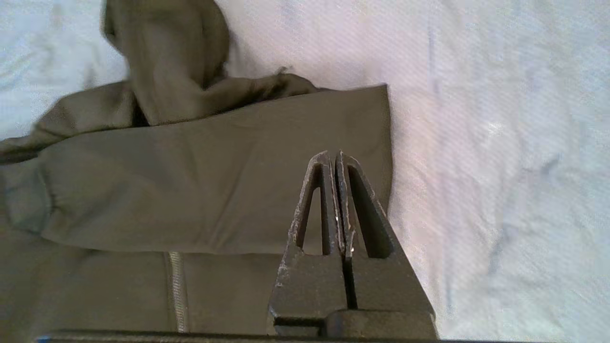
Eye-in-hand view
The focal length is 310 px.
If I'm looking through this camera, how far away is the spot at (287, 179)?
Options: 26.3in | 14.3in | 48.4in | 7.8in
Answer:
14.3in
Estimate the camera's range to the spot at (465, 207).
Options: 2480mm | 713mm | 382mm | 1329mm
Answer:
382mm
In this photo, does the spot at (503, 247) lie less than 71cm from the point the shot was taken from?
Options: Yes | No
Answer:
Yes
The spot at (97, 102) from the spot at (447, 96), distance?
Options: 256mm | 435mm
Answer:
435mm
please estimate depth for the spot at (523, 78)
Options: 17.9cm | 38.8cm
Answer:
38.8cm
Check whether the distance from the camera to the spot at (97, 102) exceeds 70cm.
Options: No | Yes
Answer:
No
